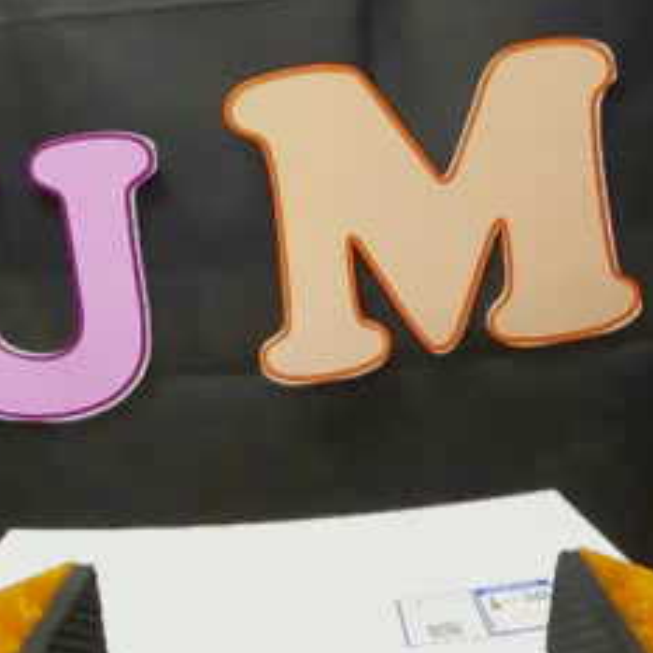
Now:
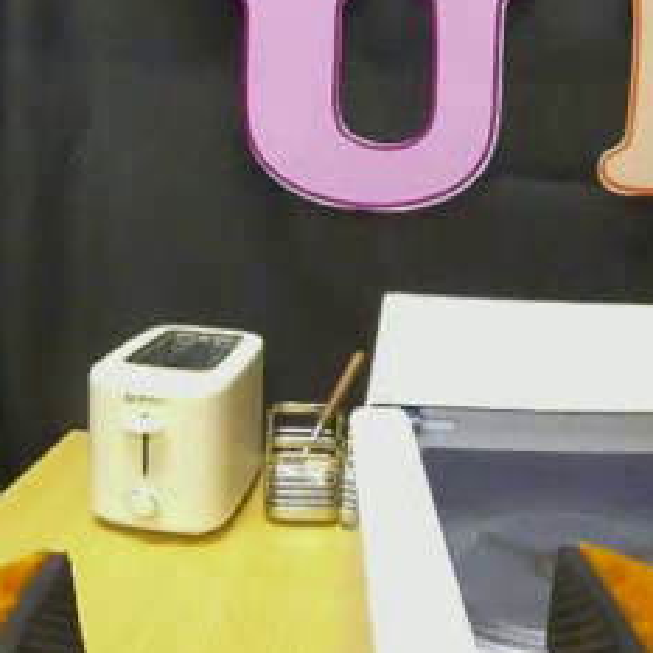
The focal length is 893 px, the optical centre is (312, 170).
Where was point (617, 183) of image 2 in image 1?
[285, 374]
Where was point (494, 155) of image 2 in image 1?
[152, 357]
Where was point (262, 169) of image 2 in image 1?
out of view
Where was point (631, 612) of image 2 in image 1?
on the gripper
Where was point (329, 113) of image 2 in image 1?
out of view
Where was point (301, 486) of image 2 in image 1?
out of view
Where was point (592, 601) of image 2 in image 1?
on the gripper
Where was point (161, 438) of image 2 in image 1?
out of view
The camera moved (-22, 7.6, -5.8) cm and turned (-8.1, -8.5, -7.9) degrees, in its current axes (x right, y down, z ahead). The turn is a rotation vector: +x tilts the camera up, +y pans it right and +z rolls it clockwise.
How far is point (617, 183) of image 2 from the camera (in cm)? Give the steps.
Same point in image 1: (285, 374)
Lens distortion: too large to triangulate
Depth by eye ~ 82.9 cm
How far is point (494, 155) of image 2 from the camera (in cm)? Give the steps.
Same point in image 1: (152, 357)
Lens distortion: too large to triangulate
Depth by eye ~ 85.5 cm
